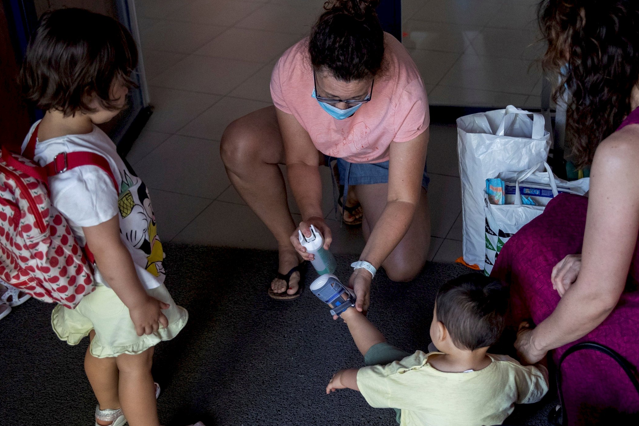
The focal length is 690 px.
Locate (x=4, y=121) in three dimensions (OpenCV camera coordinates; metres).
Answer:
(-1.01, -0.29, 2.25)

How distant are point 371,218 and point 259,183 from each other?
36cm

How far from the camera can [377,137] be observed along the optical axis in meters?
1.95

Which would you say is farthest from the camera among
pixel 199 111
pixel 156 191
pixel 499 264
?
pixel 199 111

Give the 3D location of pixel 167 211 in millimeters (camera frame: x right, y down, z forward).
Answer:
(-579, -8, 2646)

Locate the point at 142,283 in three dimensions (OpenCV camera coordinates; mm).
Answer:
(-373, 147, 1463)

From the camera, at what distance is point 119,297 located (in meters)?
1.42

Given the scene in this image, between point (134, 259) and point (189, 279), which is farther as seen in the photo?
point (189, 279)

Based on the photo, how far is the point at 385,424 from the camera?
5.73 ft

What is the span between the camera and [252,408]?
1812mm

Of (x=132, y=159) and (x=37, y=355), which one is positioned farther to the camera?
(x=132, y=159)

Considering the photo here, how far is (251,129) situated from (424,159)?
561 millimetres

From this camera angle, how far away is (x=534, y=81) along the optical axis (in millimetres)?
3397

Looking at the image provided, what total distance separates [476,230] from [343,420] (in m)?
0.75

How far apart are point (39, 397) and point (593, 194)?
149cm

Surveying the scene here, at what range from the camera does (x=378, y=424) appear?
175 cm

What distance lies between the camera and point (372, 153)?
203 centimetres

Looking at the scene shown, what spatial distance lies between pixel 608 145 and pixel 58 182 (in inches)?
39.2

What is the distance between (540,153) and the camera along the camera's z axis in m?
2.02

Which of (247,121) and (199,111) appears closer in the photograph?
(247,121)

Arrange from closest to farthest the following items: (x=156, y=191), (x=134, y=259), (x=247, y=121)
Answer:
(x=134, y=259)
(x=247, y=121)
(x=156, y=191)

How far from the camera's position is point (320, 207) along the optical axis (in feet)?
6.32

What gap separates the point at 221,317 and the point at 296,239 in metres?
0.54
